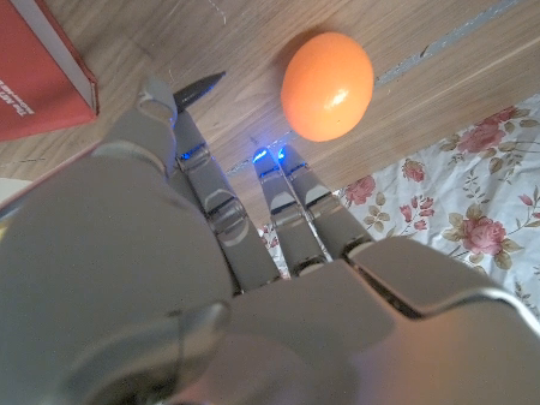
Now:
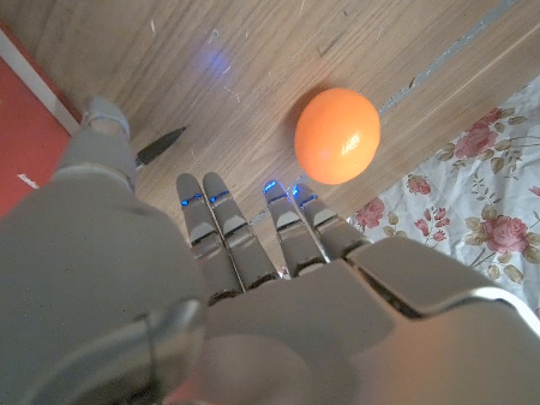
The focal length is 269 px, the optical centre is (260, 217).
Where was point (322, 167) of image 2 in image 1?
[306, 120]
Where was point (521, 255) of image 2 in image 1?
[492, 258]
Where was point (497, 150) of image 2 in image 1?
[500, 151]
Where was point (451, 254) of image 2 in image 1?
[427, 244]
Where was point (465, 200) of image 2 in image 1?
[454, 194]
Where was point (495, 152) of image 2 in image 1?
[497, 151]
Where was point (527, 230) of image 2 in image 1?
[505, 235]
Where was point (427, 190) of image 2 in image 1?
[421, 178]
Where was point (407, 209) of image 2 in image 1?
[396, 193]
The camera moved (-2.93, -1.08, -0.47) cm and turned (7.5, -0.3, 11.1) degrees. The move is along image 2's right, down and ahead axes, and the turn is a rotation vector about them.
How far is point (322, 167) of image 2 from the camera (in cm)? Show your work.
In image 1: (306, 120)
Lens distortion: small, but non-square pixels can throw off triangulation
Estimated depth: about 23.1 cm
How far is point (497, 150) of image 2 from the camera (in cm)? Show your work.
In image 1: (500, 151)
Lens distortion: small, but non-square pixels can throw off triangulation
Estimated depth: about 45.0 cm
